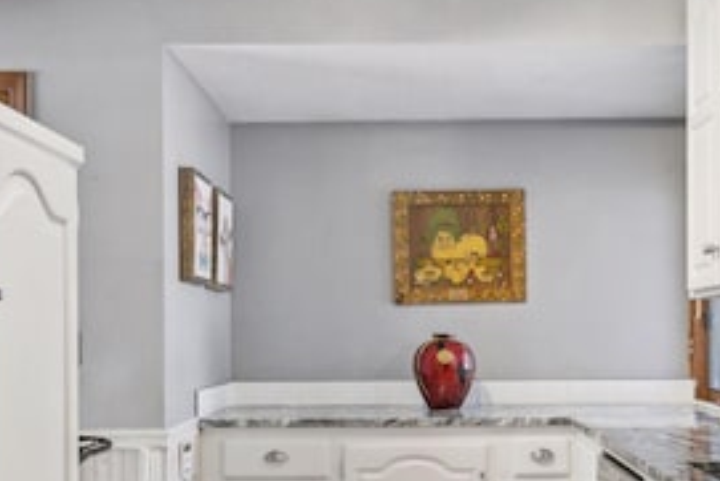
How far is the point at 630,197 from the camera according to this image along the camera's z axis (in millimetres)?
4694

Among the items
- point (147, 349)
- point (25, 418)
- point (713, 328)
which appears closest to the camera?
point (25, 418)

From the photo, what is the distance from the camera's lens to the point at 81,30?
3.83 metres

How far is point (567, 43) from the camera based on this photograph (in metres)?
3.78

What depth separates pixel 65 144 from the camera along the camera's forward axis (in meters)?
1.80

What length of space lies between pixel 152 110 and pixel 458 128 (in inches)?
58.7

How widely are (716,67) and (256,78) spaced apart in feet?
5.39

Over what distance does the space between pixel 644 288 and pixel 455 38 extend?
4.99 feet

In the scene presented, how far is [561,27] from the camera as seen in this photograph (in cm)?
378

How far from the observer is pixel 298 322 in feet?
15.5

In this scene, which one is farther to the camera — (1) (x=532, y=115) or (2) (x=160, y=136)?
(1) (x=532, y=115)

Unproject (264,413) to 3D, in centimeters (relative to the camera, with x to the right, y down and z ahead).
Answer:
(-36, 66, 423)

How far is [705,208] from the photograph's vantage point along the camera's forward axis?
345 centimetres

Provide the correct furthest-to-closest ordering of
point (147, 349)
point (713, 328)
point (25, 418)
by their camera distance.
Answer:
point (713, 328), point (147, 349), point (25, 418)

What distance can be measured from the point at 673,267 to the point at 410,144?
123 cm

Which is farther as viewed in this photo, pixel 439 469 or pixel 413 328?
pixel 413 328

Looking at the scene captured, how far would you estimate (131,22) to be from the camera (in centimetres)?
382

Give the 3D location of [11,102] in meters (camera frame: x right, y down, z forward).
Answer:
(-1.13, -0.44, 3.80)

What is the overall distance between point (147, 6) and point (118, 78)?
10.1 inches

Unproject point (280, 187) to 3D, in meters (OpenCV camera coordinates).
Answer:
(-0.33, -0.22, 4.79)

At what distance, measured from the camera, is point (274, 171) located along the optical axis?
189 inches

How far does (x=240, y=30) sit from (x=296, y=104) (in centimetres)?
73
